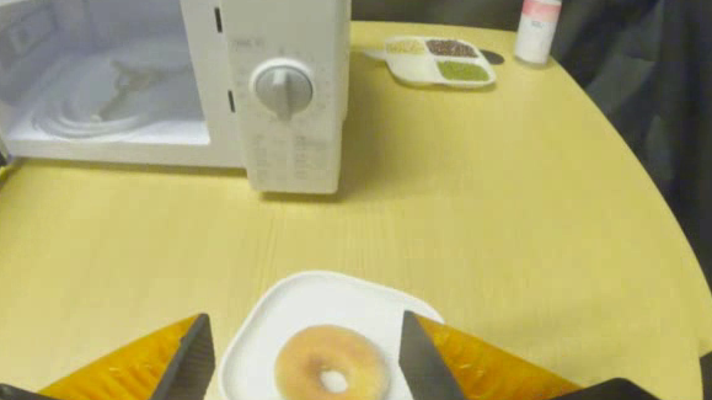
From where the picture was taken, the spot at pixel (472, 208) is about 349 mm away.
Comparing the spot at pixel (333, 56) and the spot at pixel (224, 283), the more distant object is the spot at pixel (224, 283).
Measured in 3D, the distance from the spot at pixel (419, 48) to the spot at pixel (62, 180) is 530 mm.
